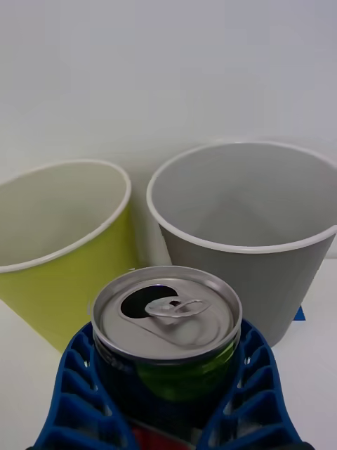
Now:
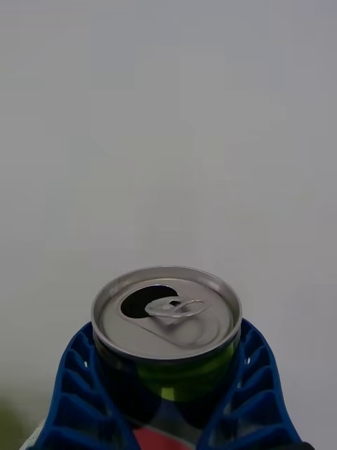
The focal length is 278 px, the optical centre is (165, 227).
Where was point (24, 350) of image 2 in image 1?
[139, 135]
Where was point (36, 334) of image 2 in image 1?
[148, 119]
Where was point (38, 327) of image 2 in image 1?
[149, 112]
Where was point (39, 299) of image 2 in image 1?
[150, 87]
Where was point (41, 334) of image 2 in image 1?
[151, 119]
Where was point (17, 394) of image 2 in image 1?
[133, 176]
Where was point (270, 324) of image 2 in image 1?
[317, 93]
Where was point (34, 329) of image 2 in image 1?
[146, 115]
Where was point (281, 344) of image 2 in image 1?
[325, 112]
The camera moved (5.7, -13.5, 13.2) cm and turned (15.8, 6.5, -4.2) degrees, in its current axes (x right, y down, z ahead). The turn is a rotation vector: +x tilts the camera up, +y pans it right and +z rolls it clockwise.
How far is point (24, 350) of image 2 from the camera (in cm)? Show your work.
In image 1: (139, 135)
Lens distortion: small
Without the rotation = (139, 135) rotated by (-15.8, -6.5, 4.2) degrees = (113, 211)
Shift in y = 211 - 350 = -139 px
Pixels from centre = 211 - 227 = -16 px
Depth = (focal length · move down - pixels from centre · move ahead) / shift = (278 · (-13.5) - (-16) · 13.2) / (-139) = (-3753 - (-211.2)) / (-139) = -3541.8 / (-139) = 25.5 cm
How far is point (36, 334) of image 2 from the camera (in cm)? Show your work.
In image 1: (148, 119)
Lens distortion: small
Without the rotation = (148, 119) rotated by (-15.8, -6.5, 4.2) degrees = (123, 198)
Shift in y = 198 - 334 = -136 px
Pixels from centre = 198 - 227 = -29 px
Depth = (focal length · move down - pixels from centre · move ahead) / shift = (278 · (-13.5) - (-29) · 13.2) / (-136) = (-3753 - (-382.8)) / (-136) = -3370.2 / (-136) = 24.8 cm
